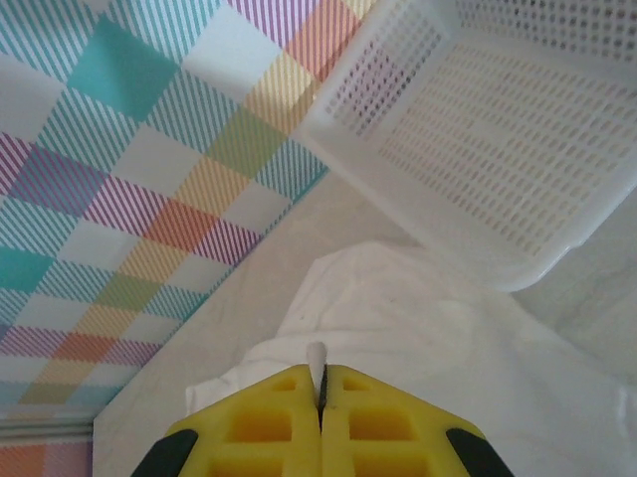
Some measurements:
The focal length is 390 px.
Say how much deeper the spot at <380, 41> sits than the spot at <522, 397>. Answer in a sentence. It's 5.5 inches deeper.
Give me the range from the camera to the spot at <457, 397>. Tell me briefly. Maybe 14.9 inches.
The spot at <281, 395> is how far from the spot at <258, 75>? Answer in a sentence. I'd say 18.9 inches.
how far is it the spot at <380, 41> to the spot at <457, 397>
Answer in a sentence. The distance is about 16.4 inches.
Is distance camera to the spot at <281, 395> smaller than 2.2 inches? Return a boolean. False
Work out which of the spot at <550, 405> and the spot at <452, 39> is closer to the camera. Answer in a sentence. Pretty sure it's the spot at <550, 405>.
